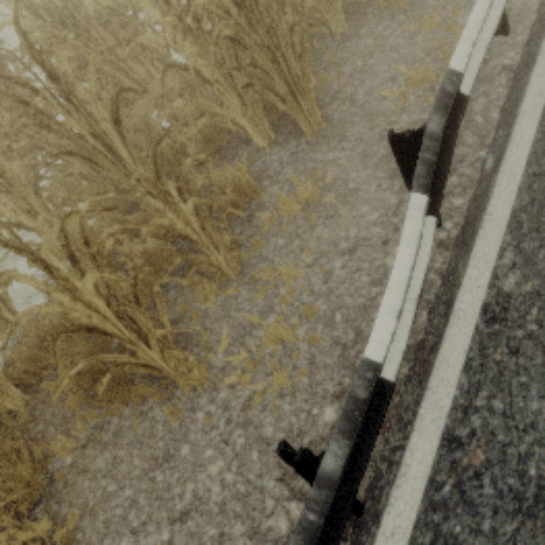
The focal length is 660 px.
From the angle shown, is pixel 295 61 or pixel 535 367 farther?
pixel 295 61

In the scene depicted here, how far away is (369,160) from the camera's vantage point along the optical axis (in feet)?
16.9

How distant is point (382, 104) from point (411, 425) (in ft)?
9.42

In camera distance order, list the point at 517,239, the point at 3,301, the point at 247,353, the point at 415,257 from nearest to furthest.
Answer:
the point at 415,257 → the point at 517,239 → the point at 247,353 → the point at 3,301

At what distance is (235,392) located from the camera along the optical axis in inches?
176

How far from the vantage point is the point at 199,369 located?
4610 mm

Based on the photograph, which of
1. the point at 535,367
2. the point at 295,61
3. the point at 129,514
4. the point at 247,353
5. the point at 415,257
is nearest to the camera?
the point at 415,257

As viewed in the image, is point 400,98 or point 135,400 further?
point 400,98

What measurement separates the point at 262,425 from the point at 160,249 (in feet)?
5.41

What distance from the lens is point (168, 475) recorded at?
4.35 m

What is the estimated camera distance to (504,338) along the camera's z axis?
3.69 metres

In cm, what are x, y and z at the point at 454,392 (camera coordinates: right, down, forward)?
(102, 64, 367)

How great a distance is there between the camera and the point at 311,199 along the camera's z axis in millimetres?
5098

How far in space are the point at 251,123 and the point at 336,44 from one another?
4.82ft

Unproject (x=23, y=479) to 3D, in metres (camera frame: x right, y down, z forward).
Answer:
(-1.55, 1.27, 4.53)

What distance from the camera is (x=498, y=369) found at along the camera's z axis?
11.9 ft

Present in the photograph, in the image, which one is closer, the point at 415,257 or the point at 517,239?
the point at 415,257

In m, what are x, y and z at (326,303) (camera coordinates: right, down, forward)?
(0.39, 0.19, 4.57)

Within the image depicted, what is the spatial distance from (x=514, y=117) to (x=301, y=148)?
1.80 metres

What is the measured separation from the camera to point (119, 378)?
453 centimetres

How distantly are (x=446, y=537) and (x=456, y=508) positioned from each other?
0.14 meters

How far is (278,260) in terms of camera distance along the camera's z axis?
4923 millimetres

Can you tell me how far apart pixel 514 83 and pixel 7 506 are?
14.9ft
